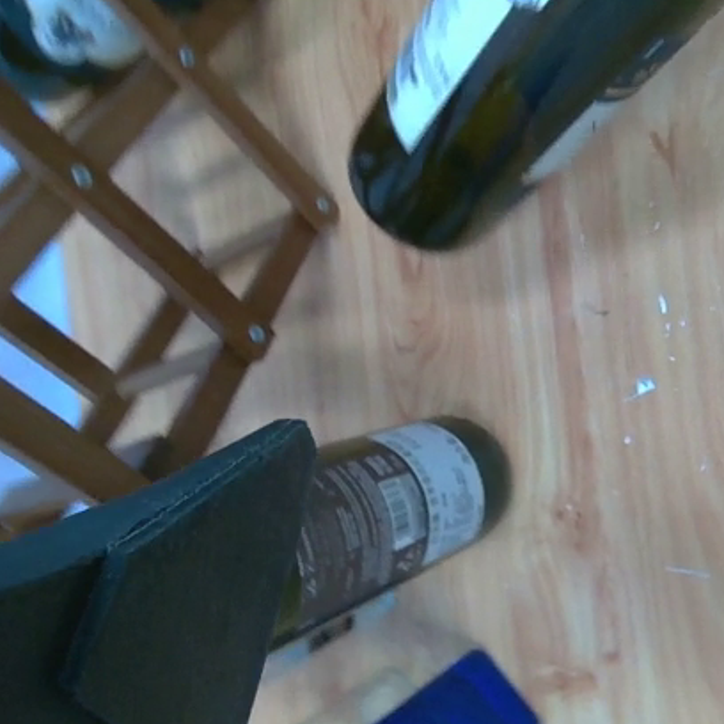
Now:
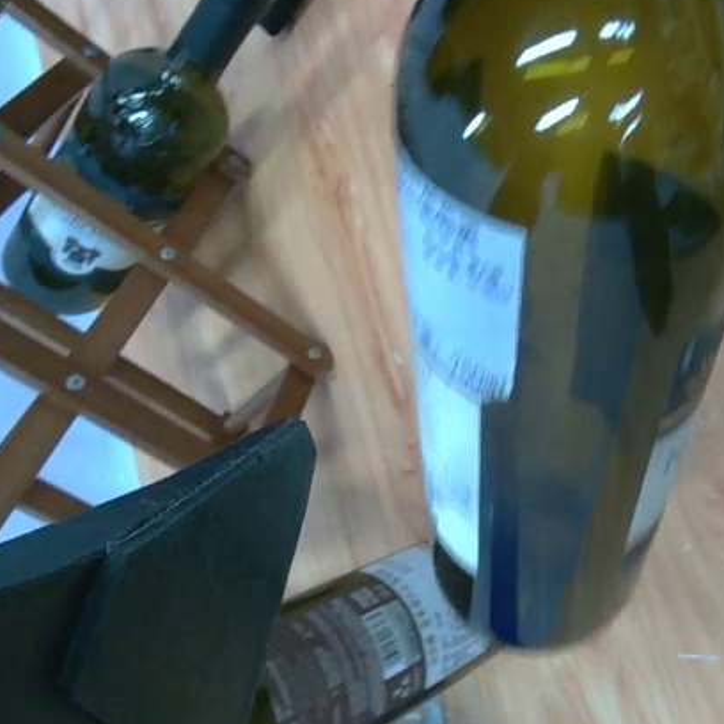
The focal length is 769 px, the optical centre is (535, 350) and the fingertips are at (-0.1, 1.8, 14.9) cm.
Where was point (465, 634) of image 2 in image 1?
[464, 519]
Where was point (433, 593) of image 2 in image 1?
[441, 473]
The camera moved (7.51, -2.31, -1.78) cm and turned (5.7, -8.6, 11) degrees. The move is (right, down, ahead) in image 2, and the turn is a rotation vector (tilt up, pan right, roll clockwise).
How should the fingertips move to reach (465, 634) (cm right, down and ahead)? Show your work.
In image 1: (464, 519)
Lens distortion: small
Without the rotation = (464, 519) rotated by (-5.7, 8.6, -11) degrees = (621, 601)
Shift in x = 621 - 465 = 156 px
Pixels from centre = 621 - 535 = 86 px
Depth = (focal length × move right - pixels from centre × move ahead) / shift = (769 × 7.51 - 86 × (-1.78)) / 156 = (5775.19 - (-153.08)) / 156 = 5928.27 / 156 = 38.0 cm
Right of the camera = (x - centre x) × depth / focal length = (465 - 535) × 38.0 / 769 = -3.5 cm
Down from the camera = (y - centre y) × depth / focal length = (634 - 350) × 38.0 / 769 = 14.0 cm
Offset = (right, down, depth) - fingertips = (-3.5, 14.0, 38.0) - (-0.1, 1.8, 14.9) = (-3.4, 12.2, 23.1) cm
Between the fingers? no
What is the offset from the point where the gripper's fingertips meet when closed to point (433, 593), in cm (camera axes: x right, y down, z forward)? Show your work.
In image 1: (441, 473)
Lens distortion: small
Without the rotation = (441, 473) rotated by (-5.7, 8.6, -11) degrees = (589, 557)
Shift in x = 589 - 433 = 156 px
Pixels from centre = 589 - 535 = 54 px
Depth = (focal length × move right - pixels from centre × move ahead) / shift = (769 × 7.51 - 54 × (-1.78)) / 156 = (5775.19 - (-96.12)) / 156 = 5871.31 / 156 = 37.6 cm
Right of the camera = (x - centre x) × depth / focal length = (433 - 535) × 37.6 / 769 = -5.0 cm
Down from the camera = (y - centre y) × depth / focal length = (593 - 350) × 37.6 / 769 = 11.9 cm
Offset = (right, down, depth) - fingertips = (-5.0, 11.9, 37.6) - (-0.1, 1.8, 14.9) = (-4.9, 10.1, 22.7) cm
Between the fingers? no
